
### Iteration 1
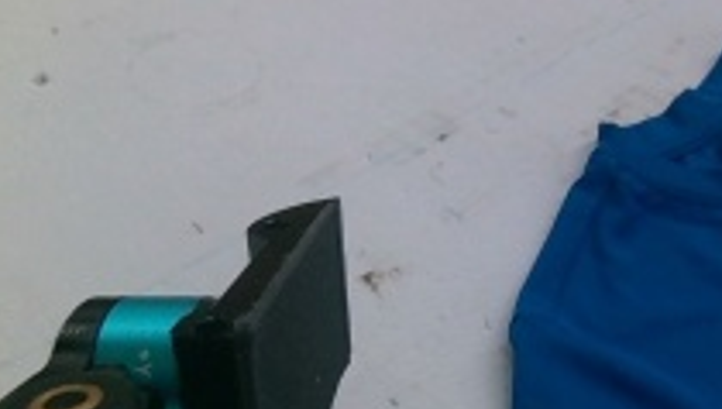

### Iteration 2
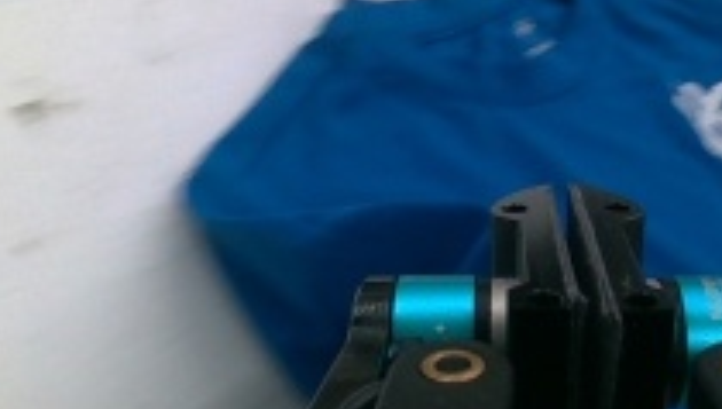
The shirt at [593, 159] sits 26.9 cm from the camera.
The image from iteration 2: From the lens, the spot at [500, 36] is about 29.2 cm away.
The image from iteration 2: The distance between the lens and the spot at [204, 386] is 18.3 cm.
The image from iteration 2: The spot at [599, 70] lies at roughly 30.3 cm from the camera.
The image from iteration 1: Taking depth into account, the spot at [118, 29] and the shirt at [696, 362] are 26.1 cm apart.
